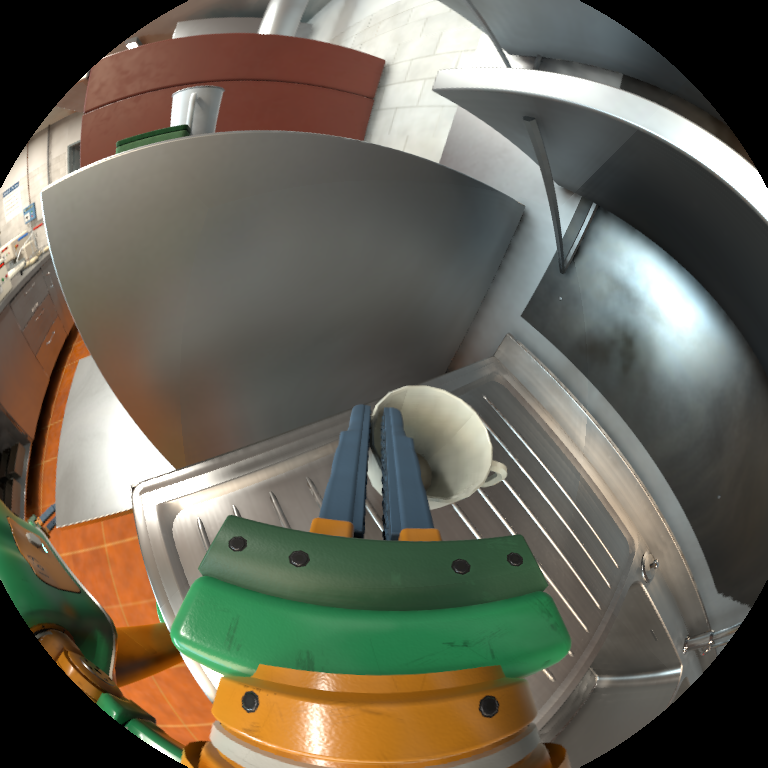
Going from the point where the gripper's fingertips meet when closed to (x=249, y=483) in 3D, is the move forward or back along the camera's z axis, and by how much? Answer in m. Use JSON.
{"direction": "forward", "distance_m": 0.075}

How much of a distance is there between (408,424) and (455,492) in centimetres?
6.6

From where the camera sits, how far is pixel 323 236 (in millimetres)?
232

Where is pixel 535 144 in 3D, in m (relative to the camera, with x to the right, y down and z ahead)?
(0.130, -0.206, 0.126)

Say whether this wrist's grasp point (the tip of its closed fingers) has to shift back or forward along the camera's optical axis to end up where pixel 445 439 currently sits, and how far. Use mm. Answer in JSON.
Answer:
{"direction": "forward", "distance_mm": 34}

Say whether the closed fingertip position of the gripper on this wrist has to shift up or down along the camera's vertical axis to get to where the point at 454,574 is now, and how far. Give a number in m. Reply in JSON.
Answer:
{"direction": "down", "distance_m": 0.021}

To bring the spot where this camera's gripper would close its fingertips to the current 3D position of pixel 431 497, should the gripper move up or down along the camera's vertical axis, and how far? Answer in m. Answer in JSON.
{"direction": "down", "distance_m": 0.038}

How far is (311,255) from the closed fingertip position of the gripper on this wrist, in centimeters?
18.7

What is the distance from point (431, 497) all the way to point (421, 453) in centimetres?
8.4

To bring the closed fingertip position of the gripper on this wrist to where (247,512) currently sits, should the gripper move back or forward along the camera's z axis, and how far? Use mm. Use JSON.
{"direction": "forward", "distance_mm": 55}

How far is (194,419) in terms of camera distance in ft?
0.967

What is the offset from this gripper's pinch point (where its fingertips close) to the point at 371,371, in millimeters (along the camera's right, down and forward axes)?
(-17, -44, 297)

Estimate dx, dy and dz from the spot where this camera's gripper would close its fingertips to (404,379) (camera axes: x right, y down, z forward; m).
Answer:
(0.049, -0.032, 0.389)

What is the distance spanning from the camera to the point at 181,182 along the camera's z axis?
11.4 centimetres

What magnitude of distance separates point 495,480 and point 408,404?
86 millimetres

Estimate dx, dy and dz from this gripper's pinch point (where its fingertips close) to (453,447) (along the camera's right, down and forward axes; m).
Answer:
(0.060, 0.028, 0.029)

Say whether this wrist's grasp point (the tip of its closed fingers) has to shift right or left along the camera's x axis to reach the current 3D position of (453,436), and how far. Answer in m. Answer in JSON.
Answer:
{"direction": "right", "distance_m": 0.059}

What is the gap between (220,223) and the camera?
0.532 feet

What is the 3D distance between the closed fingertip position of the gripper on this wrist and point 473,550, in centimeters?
11.9

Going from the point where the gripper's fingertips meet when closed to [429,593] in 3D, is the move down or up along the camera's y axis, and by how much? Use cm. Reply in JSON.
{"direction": "down", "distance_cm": 2.2}
